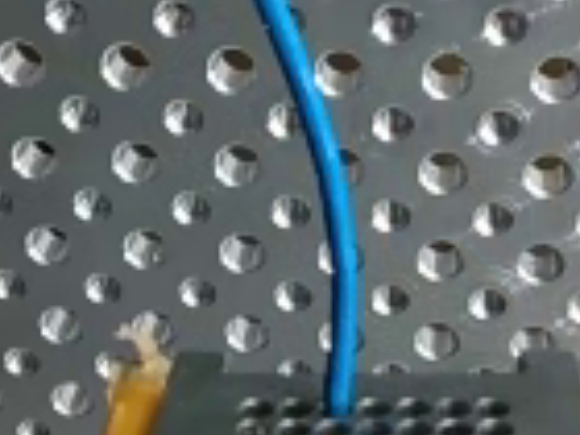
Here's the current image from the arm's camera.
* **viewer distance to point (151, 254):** 26.2 cm
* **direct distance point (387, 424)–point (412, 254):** 13.0 cm
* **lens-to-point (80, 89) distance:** 24.0 cm
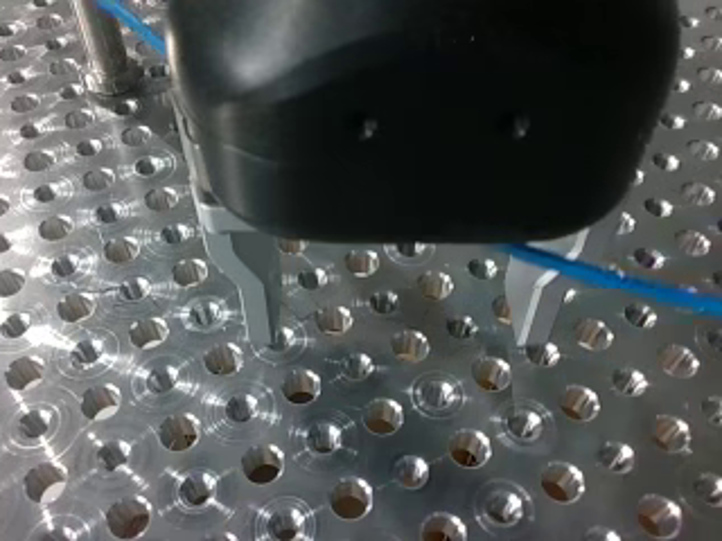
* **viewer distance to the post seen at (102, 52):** 20.9 cm
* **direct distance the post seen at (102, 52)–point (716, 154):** 18.8 cm
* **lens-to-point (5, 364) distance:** 15.8 cm
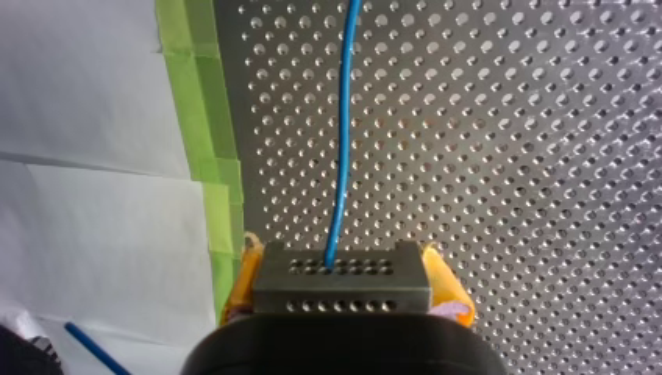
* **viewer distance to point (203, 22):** 38.4 cm
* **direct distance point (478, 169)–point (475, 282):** 12.0 cm
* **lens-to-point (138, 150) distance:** 45.5 cm
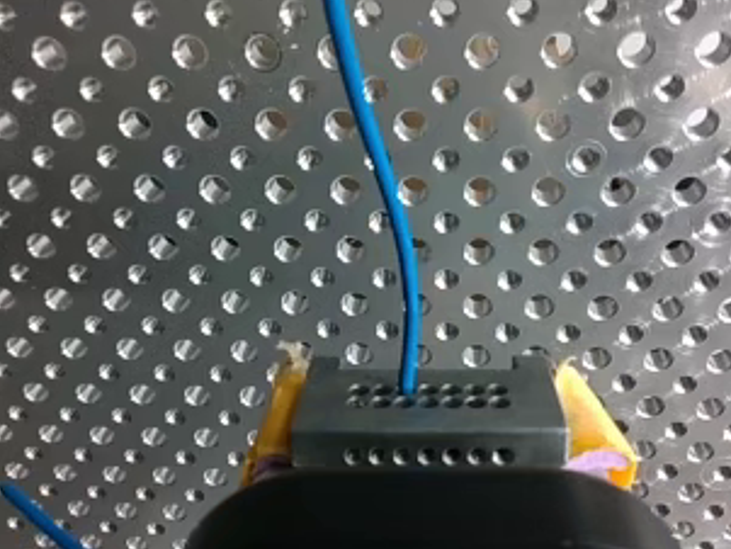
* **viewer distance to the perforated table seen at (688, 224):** 21.4 cm
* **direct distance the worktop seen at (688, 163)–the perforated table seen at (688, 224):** 2.0 cm
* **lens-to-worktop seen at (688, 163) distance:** 20.5 cm
